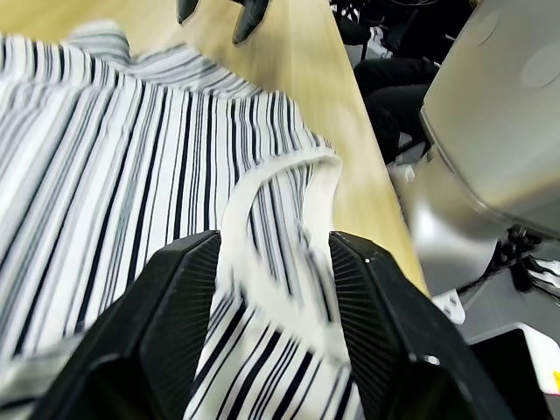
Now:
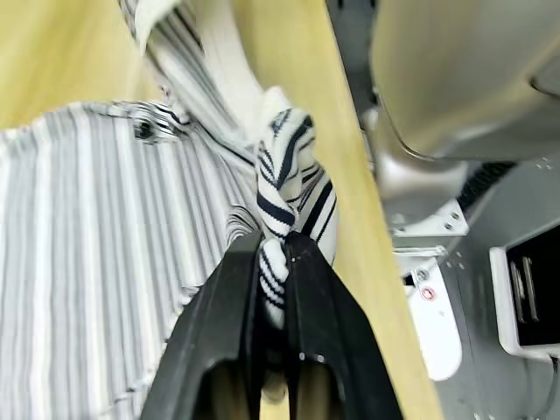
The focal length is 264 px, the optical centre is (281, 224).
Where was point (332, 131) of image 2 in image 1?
[363, 173]
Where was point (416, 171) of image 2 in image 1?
[453, 235]
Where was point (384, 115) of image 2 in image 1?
[424, 168]
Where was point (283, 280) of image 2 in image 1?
moved
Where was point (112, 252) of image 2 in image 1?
[48, 237]
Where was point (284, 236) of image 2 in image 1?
moved
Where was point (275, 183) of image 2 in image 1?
moved
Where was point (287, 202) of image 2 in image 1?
moved
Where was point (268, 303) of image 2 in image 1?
moved
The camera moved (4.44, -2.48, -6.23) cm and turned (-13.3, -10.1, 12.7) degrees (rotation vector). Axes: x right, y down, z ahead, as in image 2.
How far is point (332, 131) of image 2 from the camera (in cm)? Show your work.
Match in image 1: (363, 173)
Lens distortion: small
Without the rotation = (363, 173) rotated by (13.3, 10.1, -12.7) degrees = (404, 73)
Parallax in x = 404 − 332 = 72 px
Pixels from centre = 404 − 281 = 123 px
Depth = (focal length × move right − pixels from centre × move ahead) ÷ parallax = (264 × 4.44 − 123 × (-6.23)) ÷ 72 = (1172.16 − (-766.29)) ÷ 72 = 1938.45 ÷ 72 = 26.9 cm
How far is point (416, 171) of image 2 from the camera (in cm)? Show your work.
Match in image 1: (453, 235)
Lens distortion: small
Without the rotation = (453, 235) rotated by (13.3, 10.1, -12.7) degrees = (528, 119)
Parallax in x = 528 − 416 = 112 px
Pixels from centre = 528 − 281 = 247 px
Depth = (focal length × move right − pixels from centre × move ahead) ÷ parallax = (264 × 4.44 − 247 × (-6.23)) ÷ 112 = (1172.16 − (-1538.81)) ÷ 112 = 2710.97 ÷ 112 = 24.2 cm
